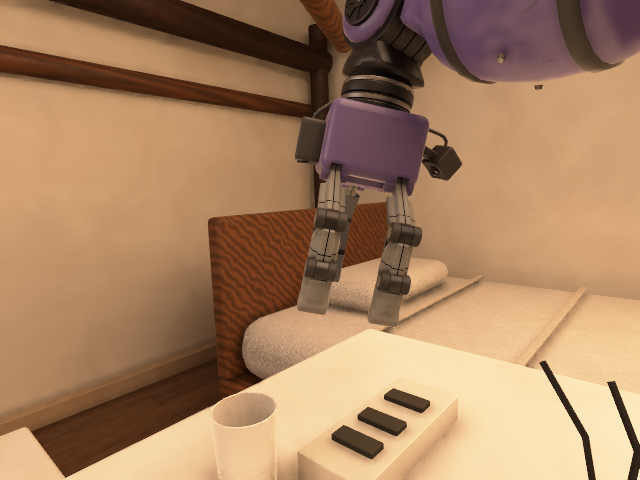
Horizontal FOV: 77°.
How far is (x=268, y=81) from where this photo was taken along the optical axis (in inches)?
112.47

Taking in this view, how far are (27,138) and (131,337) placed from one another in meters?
1.114

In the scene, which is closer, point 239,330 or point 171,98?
point 239,330

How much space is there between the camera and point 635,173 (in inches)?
76.77

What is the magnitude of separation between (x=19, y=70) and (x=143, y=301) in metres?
1.239

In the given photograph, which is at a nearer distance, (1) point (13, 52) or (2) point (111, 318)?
(1) point (13, 52)

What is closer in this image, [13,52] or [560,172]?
[13,52]

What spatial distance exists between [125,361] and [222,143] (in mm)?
1416

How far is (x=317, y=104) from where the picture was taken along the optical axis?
3020 millimetres

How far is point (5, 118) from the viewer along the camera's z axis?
1760 mm

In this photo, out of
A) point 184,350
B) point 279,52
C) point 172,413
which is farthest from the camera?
point 279,52

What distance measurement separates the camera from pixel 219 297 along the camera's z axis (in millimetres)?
1736

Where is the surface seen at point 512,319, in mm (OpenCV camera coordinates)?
(785, 324, 1644)

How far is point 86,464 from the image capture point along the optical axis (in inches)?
63.19

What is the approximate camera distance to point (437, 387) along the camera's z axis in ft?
2.088

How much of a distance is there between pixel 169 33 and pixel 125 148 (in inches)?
26.18

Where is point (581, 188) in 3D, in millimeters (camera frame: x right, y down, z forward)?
(1364, -269, 2103)

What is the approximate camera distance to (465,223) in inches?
99.62

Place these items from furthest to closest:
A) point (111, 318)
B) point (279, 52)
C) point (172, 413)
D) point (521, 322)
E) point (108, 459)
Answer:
point (279, 52), point (111, 318), point (172, 413), point (521, 322), point (108, 459)

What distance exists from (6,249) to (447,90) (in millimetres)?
2495

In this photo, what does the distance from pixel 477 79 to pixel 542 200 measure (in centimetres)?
224.9

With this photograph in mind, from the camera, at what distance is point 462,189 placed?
251.7 cm

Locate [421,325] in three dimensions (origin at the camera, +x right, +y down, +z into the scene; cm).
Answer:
(40.6, 34.2, 161.1)
